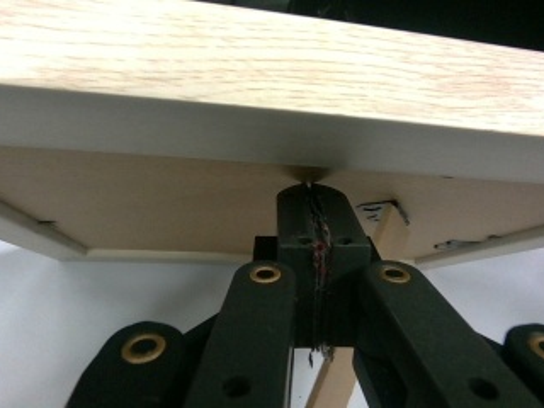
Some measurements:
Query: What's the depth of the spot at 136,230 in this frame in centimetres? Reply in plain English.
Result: Approximately 19.7 cm.
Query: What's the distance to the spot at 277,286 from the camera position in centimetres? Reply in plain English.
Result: The spot at 277,286 sits about 6.8 cm away.
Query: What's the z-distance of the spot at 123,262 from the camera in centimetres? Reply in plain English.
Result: Somewhere near 23.5 cm.
